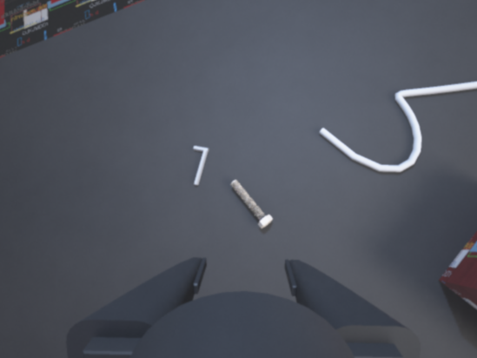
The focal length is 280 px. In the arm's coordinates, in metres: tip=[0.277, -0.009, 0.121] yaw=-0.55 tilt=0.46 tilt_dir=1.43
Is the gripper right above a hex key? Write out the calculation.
Hex key: at (202, 162)
Going straight down, the gripper lands at: (269, 256)
Gap right in the image ~ -0.072 m
Gap up in the image ~ 0.094 m
Image right, in the arm's axes = (cos(yaw), sin(yaw)) = (cos(-0.55), sin(-0.55)) = (0.853, -0.523)
Image up, in the arm's axes = (-sin(yaw), cos(yaw)) = (0.523, 0.853)
Move = gap right * image right + gap up * image up = -0.072 * (0.853, -0.523) + 0.094 * (0.523, 0.853) = (-0.012, 0.118) m
Goal = tip + move = (0.277, -0.009) + (-0.012, 0.118) = (0.265, 0.109) m
Distance to move = sqrt((-0.012)**2 + 0.118**2) = 0.119 m
Lined up (within 0.02 m)? 0.119 >= 0.02, so no
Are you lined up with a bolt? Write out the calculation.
Bolt: at (251, 204)
Going straight down, the gripper lands at: (269, 256)
Gap right in the image ~ -0.016 m
Gap up in the image ~ 0.049 m
Image right, in the arm's axes = (cos(yaw), sin(yaw)) = (cos(-0.55), sin(-0.55)) = (0.853, -0.523)
Image up, in the arm's axes = (-sin(yaw), cos(yaw)) = (0.523, 0.853)
Move = gap right * image right + gap up * image up = -0.016 * (0.853, -0.523) + 0.049 * (0.523, 0.853) = (0.012, 0.050) m
Goal = tip + move = (0.277, -0.009) + (0.012, 0.050) = (0.289, 0.041) m
Distance to move = sqrt(0.012**2 + 0.050**2) = 0.051 m
Lined up (within 0.02 m)? 0.051 >= 0.02, so no
